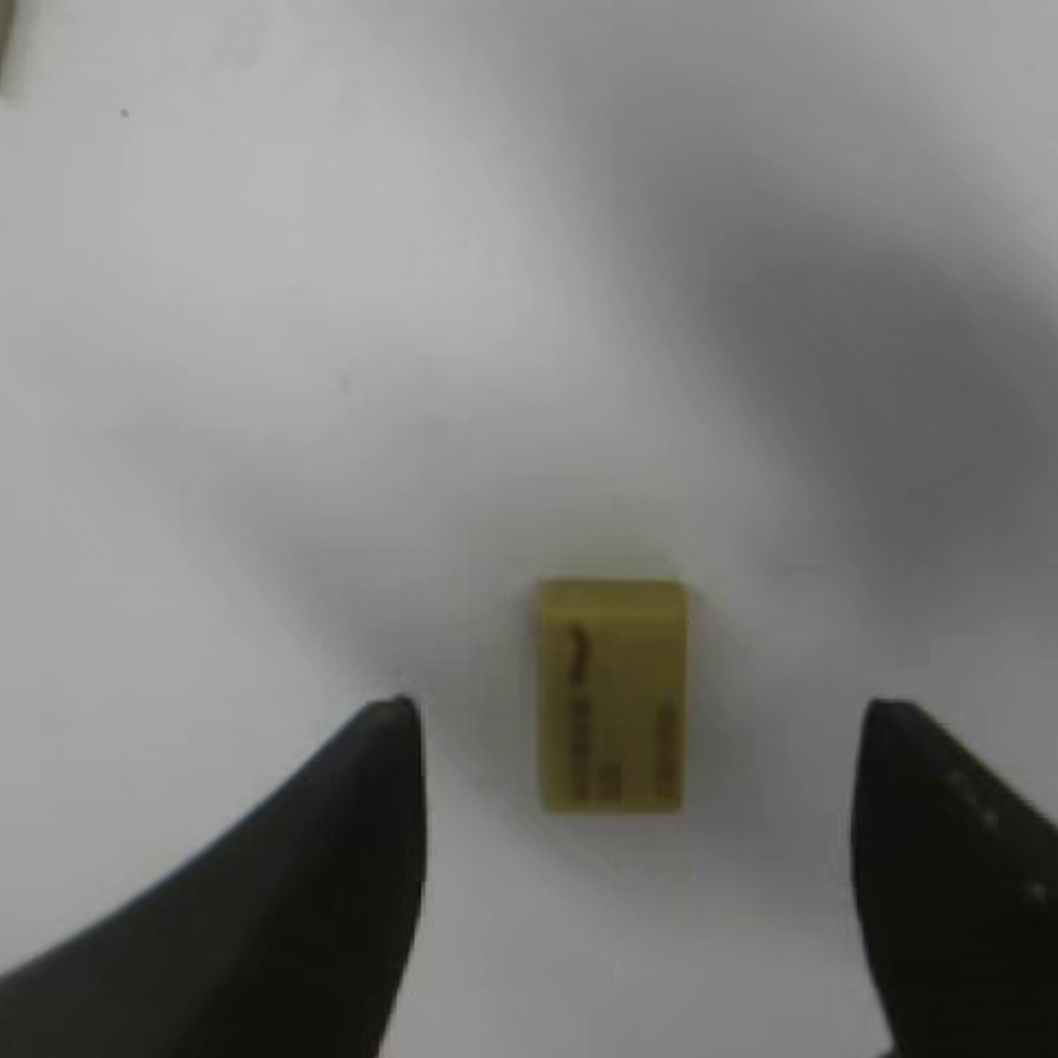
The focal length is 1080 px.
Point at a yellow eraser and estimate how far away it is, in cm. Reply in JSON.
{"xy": [616, 697], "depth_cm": 15.0}
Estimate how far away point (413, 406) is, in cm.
14.9
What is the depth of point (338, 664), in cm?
16.0
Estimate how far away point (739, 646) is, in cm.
16.0
